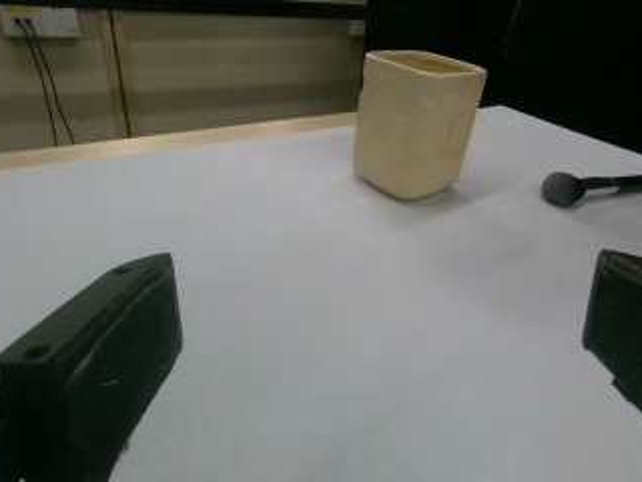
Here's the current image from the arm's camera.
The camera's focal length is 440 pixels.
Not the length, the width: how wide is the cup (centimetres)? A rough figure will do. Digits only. 10
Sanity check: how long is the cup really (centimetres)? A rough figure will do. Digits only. 14
